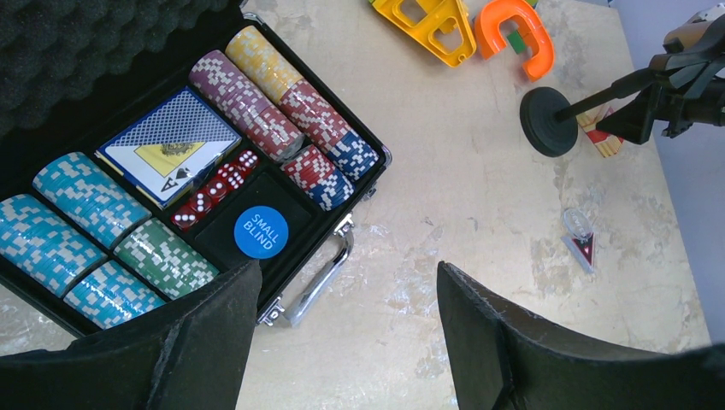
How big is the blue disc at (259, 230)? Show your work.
Physical size ~ 4.9 cm
Endpoints: (242, 213), (279, 251)
Apparent size = sqrt((279 - 242)**2 + (251 - 213)**2) = 53 px
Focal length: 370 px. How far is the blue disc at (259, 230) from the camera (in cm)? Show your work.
Depth = focal length * physical size / apparent size = 370 * 4.9 / 53 = 34.2 cm
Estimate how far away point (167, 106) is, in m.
0.310
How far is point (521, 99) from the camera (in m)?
0.550
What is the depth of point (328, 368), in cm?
36.1
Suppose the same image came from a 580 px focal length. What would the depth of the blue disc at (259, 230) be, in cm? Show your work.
Depth = focal length * physical size / apparent size = 580 * 4.9 / 53 = 53.6 cm
